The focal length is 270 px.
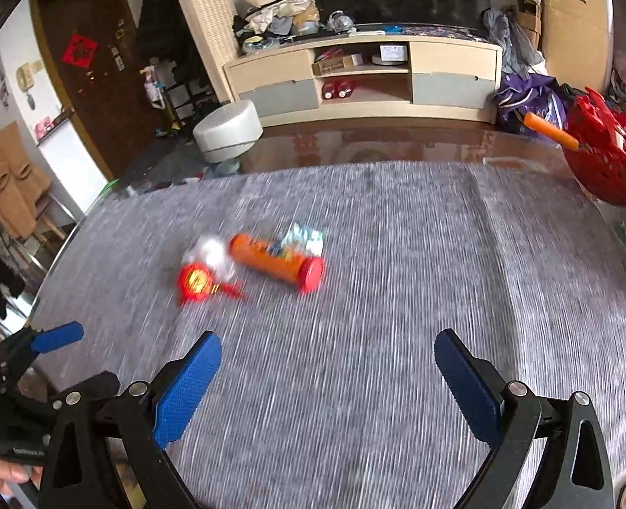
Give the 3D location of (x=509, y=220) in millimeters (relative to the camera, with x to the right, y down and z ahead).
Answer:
(212, -38, 231)

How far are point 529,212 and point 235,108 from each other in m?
1.352

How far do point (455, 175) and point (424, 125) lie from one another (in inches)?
46.05

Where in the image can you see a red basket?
[612,161]

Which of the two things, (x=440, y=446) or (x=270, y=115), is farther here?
(x=270, y=115)

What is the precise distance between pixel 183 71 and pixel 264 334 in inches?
83.92

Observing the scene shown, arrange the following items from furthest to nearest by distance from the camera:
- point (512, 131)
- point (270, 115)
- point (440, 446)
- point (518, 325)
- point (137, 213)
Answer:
point (270, 115) > point (512, 131) > point (137, 213) > point (518, 325) > point (440, 446)

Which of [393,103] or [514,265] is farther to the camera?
[393,103]

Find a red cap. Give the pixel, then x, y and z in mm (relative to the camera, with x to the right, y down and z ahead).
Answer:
(312, 275), at (-1, 17, 223)

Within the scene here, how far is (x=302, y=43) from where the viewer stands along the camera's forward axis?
108.4 cm

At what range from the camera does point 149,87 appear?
1.517m

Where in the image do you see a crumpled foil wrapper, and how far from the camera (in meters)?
[305, 239], 0.244 meters

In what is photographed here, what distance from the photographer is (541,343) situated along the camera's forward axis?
5.86 inches

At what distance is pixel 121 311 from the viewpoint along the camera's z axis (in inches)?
10.76

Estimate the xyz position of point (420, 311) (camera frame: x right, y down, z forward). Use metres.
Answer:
(0.087, 0.046, 0.200)

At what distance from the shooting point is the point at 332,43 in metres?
1.044

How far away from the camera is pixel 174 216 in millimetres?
368

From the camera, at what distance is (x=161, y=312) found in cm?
25.7

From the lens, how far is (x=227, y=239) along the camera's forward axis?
30.4 cm

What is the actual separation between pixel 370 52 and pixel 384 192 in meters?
1.358
